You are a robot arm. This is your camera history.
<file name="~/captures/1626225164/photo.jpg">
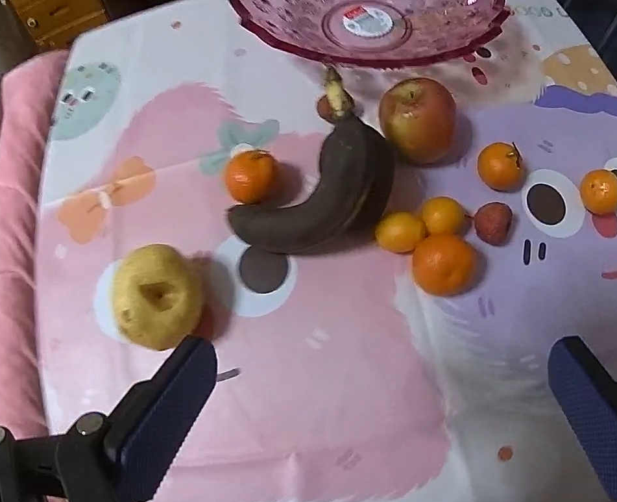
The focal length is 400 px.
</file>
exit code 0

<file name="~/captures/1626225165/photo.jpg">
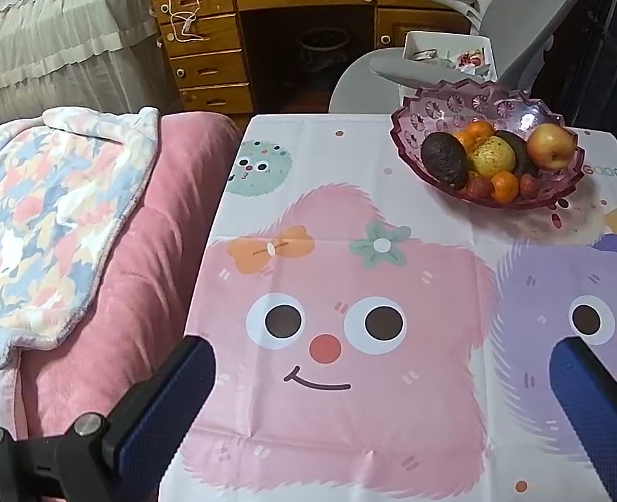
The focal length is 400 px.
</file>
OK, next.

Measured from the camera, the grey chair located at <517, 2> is 70 cm away.
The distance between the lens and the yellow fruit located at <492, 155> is 46 cm.
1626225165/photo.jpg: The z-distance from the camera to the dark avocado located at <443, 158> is 45 cm.
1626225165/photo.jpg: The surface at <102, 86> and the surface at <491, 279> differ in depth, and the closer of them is the surface at <491, 279>.
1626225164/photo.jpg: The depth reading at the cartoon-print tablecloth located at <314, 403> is 27 cm.
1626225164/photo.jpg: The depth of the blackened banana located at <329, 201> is 26 cm.
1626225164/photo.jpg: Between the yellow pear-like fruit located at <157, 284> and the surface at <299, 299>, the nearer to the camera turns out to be the yellow pear-like fruit located at <157, 284>.
